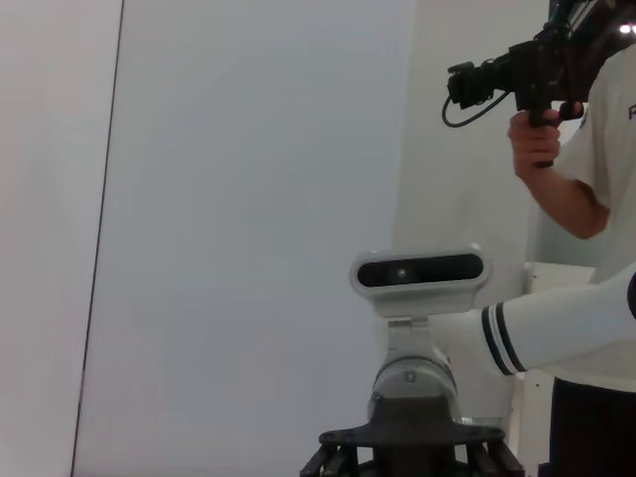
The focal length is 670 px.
How far into the scene is the spot at (527, 400), counting from the camera? Answer in centimeters. No need to be exact. About 177 centimeters from the camera.
Find the distance between the spot at (178, 193) and the camera. Answer in centimeters. No need to be exact. The camera is 90 centimeters from the spot at (178, 193).
What is the depth value of the spot at (206, 296)? Answer in centimeters. No need to be exact. Roughly 89 centimeters from the viewpoint.
